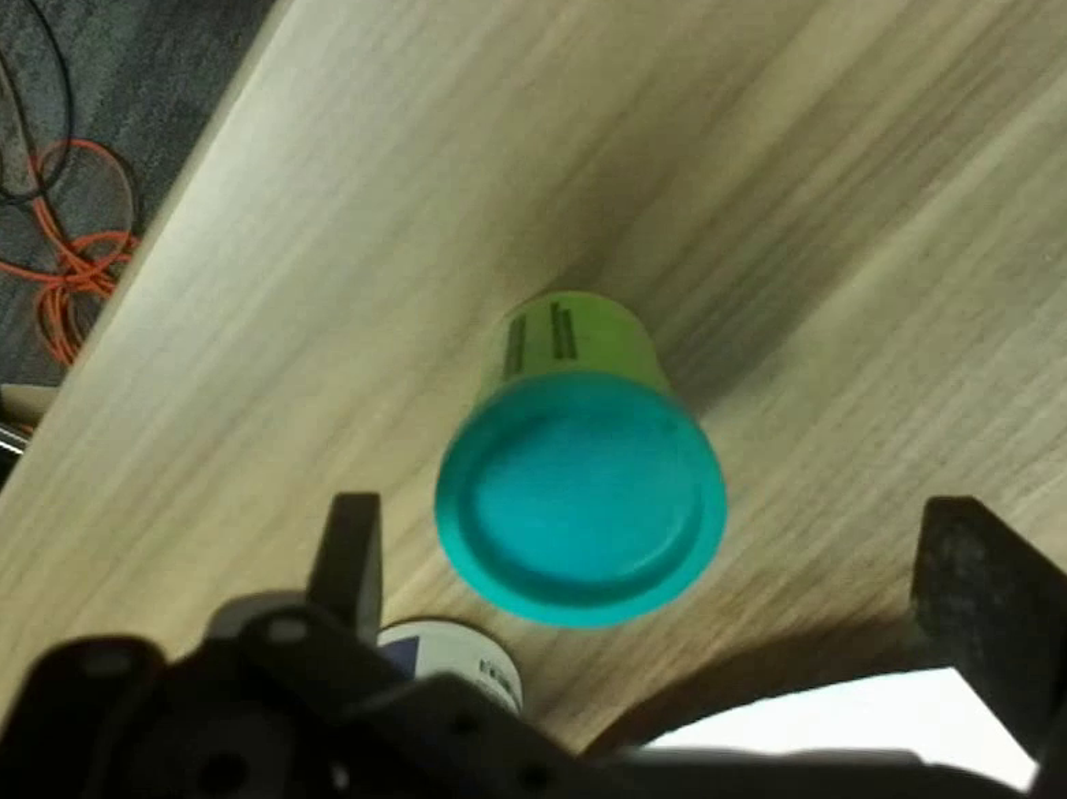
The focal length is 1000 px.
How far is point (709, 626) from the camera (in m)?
0.257
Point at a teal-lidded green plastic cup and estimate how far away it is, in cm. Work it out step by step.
Position in the image: (577, 489)
Endpoints: (471, 416), (724, 527)
Span in the image = √((724 − 471)² + (527 − 416)²) = 276 px
Physical span ≈ 4.8 cm
Distance from the camera = focal length × physical span ÷ span in the image = 1000 × 4.8 ÷ 276 = 17.4 cm
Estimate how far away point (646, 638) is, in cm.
26.0
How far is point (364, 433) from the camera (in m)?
0.234
